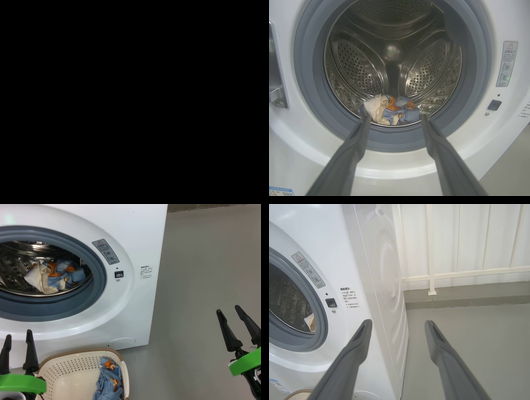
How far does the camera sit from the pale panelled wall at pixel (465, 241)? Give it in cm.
Maybe 107.3 centimetres.
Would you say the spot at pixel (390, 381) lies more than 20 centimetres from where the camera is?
yes
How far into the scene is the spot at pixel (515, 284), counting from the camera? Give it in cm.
118.2 centimetres.
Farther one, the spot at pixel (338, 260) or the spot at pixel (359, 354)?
The spot at pixel (338, 260).
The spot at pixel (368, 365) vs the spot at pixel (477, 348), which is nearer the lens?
That's the spot at pixel (368, 365).
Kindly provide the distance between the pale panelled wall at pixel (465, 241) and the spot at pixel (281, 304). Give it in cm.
Close to 123.2 centimetres.
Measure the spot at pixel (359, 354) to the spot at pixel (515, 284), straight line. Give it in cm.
Close to 152.7 centimetres.
